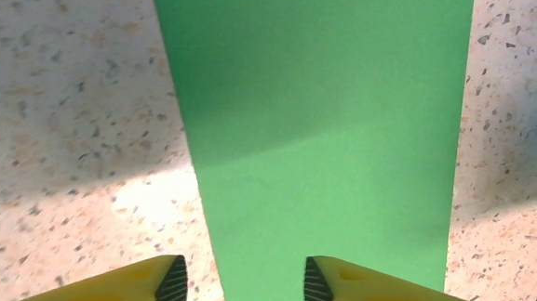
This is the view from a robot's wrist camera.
Operator: Which way to the green sheet @ (316, 32) from the tool tip, left or right?
a) right b) left
Robot: a) right
Operator: Looking down the gripper's axis, how far ahead of the tips is the green sheet @ (316, 32)?
a) 7.4 centimeters b) 18.8 centimeters c) 11.8 centimeters d) 4.7 centimeters
Robot: d) 4.7 centimeters
Operator: In the gripper frame, how far must I translate up or down so I'm aligned with the green sheet @ (316, 32)?
a) down by 5.2 centimeters b) up by 5.2 centimeters
Robot: b) up by 5.2 centimeters
